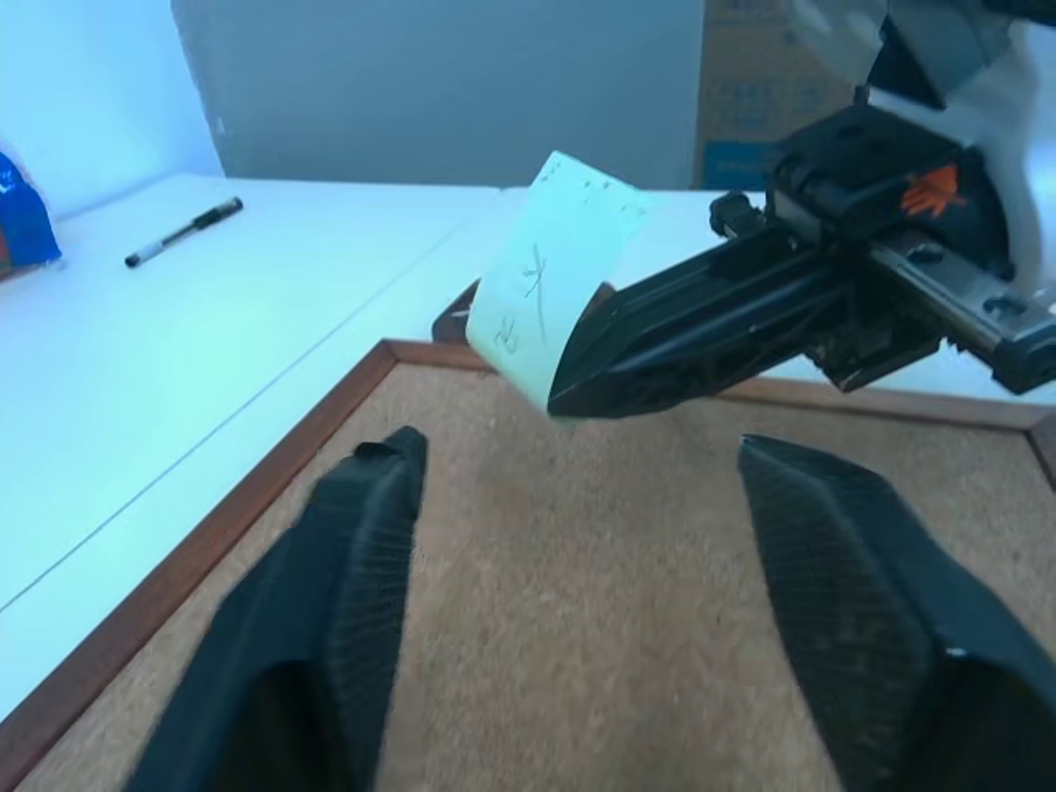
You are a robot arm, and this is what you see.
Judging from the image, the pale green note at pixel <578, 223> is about 0.06 metres long.
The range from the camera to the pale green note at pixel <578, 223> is 0.16 metres.
